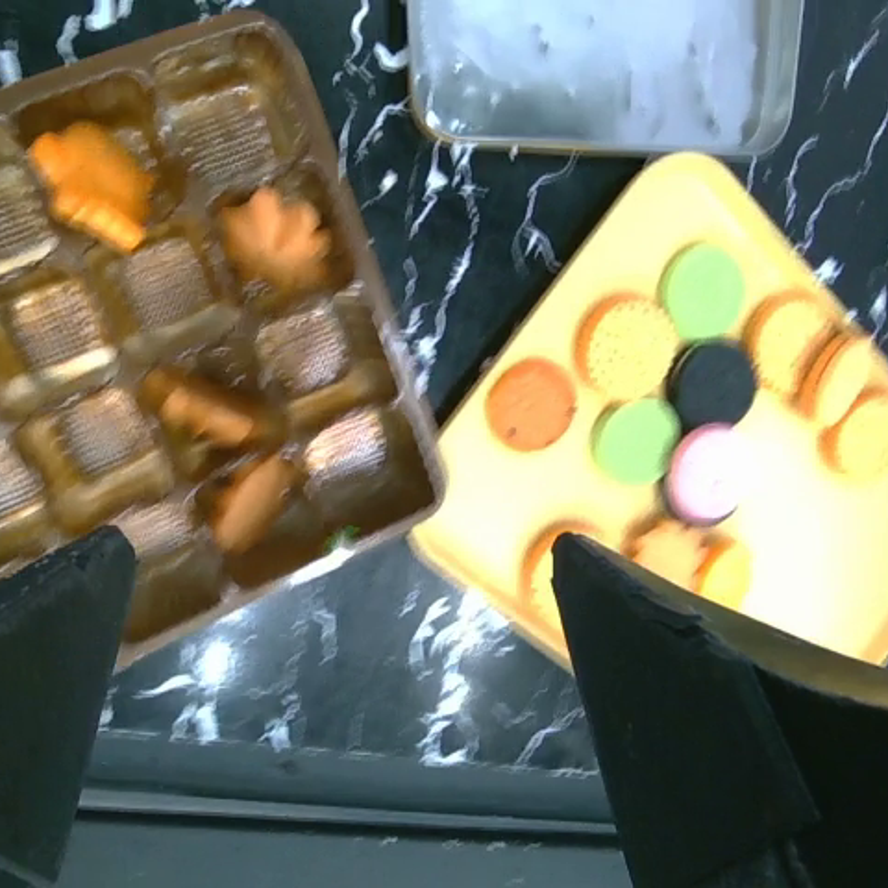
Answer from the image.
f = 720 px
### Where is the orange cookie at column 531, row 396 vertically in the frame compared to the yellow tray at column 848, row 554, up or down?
up

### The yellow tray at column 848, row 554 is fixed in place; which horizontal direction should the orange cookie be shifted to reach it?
right

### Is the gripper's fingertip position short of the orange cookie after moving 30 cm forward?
no

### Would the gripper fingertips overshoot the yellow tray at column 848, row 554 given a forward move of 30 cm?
yes

